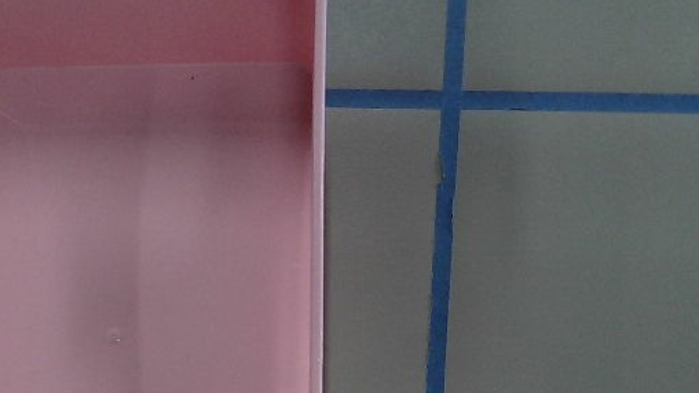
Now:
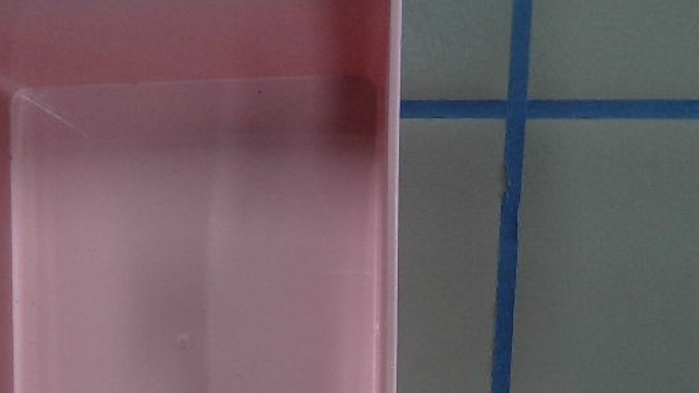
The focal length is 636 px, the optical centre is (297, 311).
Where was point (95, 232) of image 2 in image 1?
[21, 222]
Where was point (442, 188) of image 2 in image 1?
[377, 179]
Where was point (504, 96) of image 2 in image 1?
[439, 87]
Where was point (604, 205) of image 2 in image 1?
[537, 197]
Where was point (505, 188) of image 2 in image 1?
[440, 180]
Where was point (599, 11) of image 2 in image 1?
[532, 3]
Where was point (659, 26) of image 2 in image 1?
[591, 19]
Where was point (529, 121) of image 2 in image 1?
[463, 112]
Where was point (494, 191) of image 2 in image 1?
[429, 183]
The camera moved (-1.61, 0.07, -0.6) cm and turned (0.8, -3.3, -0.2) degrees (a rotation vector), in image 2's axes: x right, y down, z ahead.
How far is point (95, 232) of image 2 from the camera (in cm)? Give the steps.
Match in image 1: (21, 222)
Lens distortion: small
With the camera's turn undone = (21, 222) rotated by (-0.8, 3.3, 0.2) degrees = (64, 232)
Shift in x = 64 − 95 = -31 px
Pixels from centre = 64 − 297 = -233 px
Depth = (focal length × move right − pixels from centre × move ahead) / shift = (636 × (-1.61) − (-233) × (-0.6)) / (-31) = (-1023.96 − 139.8) / (-31) = -1163.76 / (-31) = 37.5 cm
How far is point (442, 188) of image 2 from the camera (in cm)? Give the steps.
Match in image 1: (377, 179)
Lens distortion: small
With the camera's turn undone = (377, 179) rotated by (-0.8, 3.3, 0.2) degrees = (415, 187)
Shift in x = 415 − 442 = -27 px
Pixels from centre = 415 − 297 = 118 px
Depth = (focal length × move right − pixels from centre × move ahead) / shift = (636 × (-1.61) − 118 × (-0.6)) / (-27) = (-1023.96 − (-70.8)) / (-27) = -953.16 / (-27) = 35.3 cm
